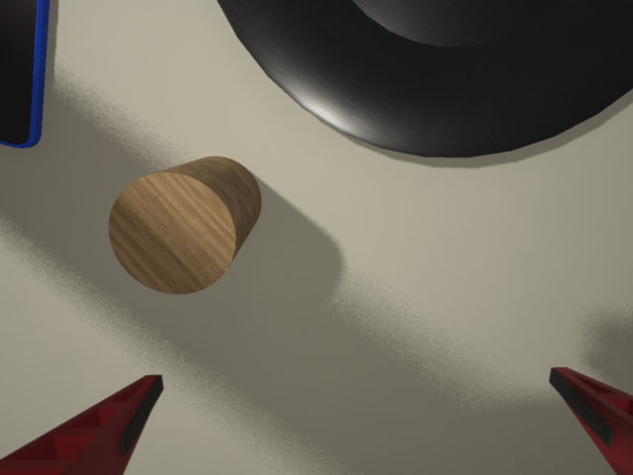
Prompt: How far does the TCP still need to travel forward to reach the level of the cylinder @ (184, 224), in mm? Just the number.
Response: 59

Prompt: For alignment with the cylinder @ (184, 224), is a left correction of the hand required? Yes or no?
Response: Yes.

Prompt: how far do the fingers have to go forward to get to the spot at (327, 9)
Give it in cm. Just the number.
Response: 12.8

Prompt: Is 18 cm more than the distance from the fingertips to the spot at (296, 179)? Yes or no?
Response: Yes.

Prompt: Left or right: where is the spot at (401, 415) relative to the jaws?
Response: right

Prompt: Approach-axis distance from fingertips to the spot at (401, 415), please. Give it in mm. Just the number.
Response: 137

